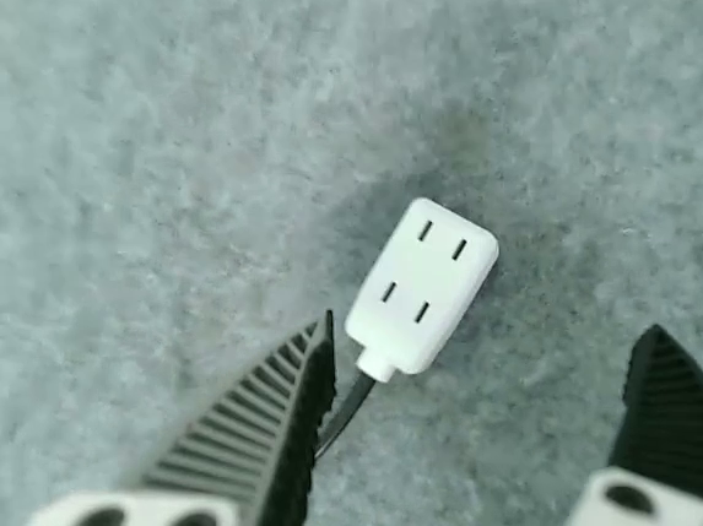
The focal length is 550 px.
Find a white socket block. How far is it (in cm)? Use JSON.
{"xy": [421, 286], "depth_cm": 16.7}
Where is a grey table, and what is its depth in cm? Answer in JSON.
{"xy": [147, 85], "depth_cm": 23.3}
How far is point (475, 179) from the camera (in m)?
0.190
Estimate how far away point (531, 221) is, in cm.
18.3
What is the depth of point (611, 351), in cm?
16.9
